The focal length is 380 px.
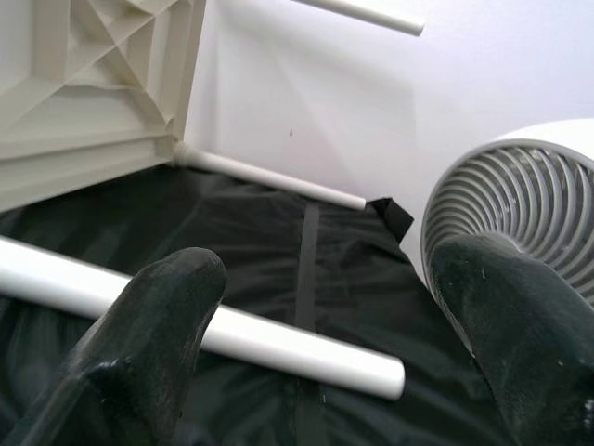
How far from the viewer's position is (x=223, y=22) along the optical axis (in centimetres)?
69.3

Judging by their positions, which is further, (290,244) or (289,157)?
(289,157)

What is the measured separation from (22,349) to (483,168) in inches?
16.28

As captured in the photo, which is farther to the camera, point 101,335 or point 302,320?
point 302,320

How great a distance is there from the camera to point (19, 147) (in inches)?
13.76

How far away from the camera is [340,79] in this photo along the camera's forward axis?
0.72 metres

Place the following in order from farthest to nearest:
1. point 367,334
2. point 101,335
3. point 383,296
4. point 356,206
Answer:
1. point 356,206
2. point 383,296
3. point 367,334
4. point 101,335

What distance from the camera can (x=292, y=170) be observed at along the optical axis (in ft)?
2.51

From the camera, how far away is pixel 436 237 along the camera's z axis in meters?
0.44

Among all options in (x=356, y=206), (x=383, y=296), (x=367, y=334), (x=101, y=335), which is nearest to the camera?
(x=101, y=335)

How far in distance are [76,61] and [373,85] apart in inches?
20.16

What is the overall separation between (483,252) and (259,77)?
70.8 centimetres

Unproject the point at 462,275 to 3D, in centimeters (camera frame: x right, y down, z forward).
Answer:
(3.9, 1.3, 8.9)

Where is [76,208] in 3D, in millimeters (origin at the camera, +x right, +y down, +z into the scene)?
(-236, -11, 399)

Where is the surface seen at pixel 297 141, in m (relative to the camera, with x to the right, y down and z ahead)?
(0.001, -0.154, 0.753)

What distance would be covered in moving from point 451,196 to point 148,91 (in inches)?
17.25

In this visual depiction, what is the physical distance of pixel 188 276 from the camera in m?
0.08

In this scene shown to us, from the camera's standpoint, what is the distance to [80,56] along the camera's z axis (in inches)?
15.29

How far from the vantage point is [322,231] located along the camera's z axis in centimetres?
52.1

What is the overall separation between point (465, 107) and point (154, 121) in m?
0.57

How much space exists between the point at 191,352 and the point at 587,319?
0.241 ft

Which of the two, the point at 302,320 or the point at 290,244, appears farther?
the point at 290,244

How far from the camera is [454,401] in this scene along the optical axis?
9.67 inches
